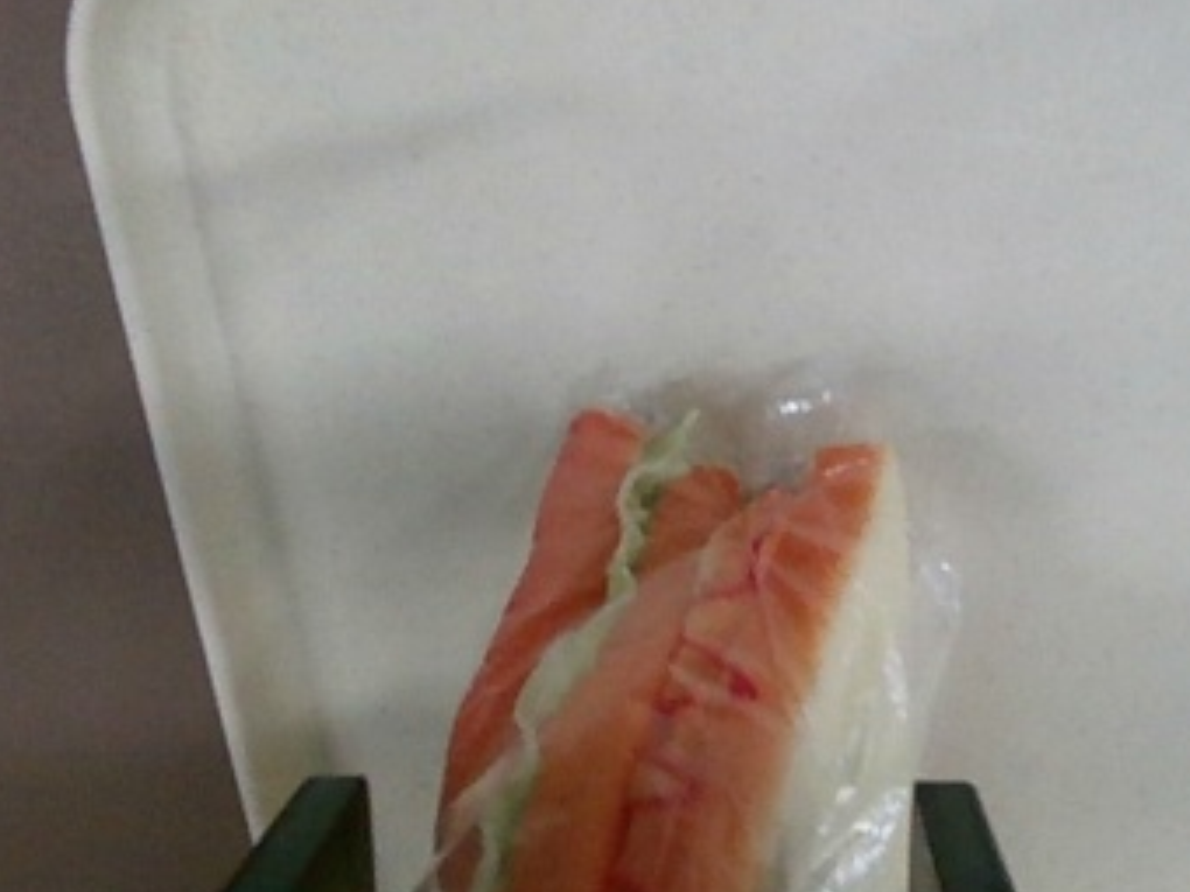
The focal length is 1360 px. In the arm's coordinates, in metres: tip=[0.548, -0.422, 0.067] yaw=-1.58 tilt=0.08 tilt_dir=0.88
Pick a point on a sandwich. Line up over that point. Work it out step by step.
Sandwich: at (652, 841)
Going straight down, the gripper lands at: (647, 834)
Offset right in the image ≈ 0.002 m
Offset up in the image ≈ 0.005 m
Image right, in the arm's axes = (cos(yaw), sin(yaw)) = (cos(-1.58), sin(-1.58)) = (-0.009, -1.000)
Image up, in the arm's axes = (-sin(yaw), cos(yaw)) = (1.000, -0.009)
Move = offset right · image right + offset up · image up = 0.002 · (-0.009, -1.000) + 0.005 · (1.000, -0.009) = (0.005, -0.002) m
Target = tip + move = (0.548, -0.422) + (0.005, -0.002) = (0.553, -0.424) m
Length of the move = √(0.005² + (-0.002)²) = 0.005 m
Lined up before the move (within 0.02 m)? 0.005 < 0.02, so yes
